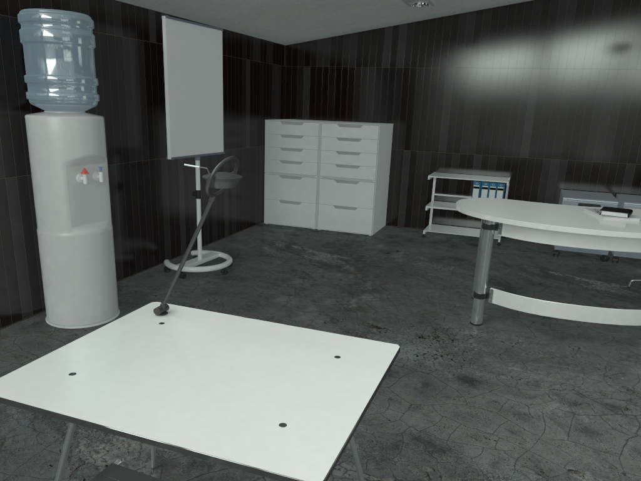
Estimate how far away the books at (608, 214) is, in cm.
344.2
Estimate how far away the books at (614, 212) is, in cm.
339.2
